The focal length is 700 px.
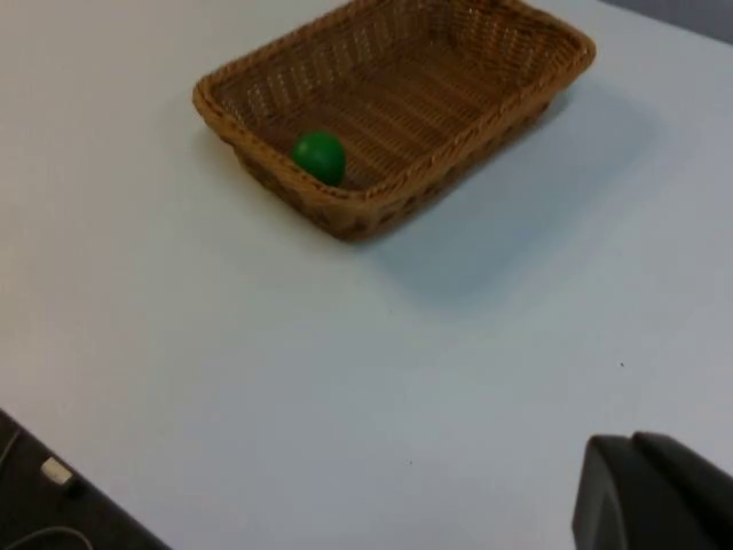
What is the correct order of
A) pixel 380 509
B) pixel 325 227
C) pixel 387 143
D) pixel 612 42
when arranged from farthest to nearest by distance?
pixel 612 42 > pixel 387 143 > pixel 325 227 > pixel 380 509

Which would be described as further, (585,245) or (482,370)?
(585,245)

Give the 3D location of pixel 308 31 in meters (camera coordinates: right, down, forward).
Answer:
(-0.048, -0.224, 0.596)

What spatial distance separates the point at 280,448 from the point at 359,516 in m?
0.06

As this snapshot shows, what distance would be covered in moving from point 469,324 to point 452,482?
115 millimetres

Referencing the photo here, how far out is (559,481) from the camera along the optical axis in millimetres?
404

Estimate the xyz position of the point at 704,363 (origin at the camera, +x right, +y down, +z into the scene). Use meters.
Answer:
(0.221, 0.045, 0.458)

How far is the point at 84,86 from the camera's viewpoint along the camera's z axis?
64.7cm

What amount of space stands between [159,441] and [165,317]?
0.10 metres

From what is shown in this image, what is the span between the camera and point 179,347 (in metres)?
0.47

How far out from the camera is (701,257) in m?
0.52

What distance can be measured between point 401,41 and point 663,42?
0.866 ft

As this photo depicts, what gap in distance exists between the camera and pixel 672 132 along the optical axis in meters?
0.61

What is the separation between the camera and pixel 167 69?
66.5 cm

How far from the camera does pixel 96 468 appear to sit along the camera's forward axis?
0.41 m

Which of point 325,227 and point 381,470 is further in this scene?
point 325,227

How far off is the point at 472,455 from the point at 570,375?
89 mm

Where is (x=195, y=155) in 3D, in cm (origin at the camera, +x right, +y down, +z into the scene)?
(-14.3, -11.8, 58.9)

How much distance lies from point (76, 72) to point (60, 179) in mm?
148

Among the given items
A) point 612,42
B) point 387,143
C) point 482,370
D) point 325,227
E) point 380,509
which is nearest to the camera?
point 380,509

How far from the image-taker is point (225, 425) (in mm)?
429

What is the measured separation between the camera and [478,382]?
44.7 cm
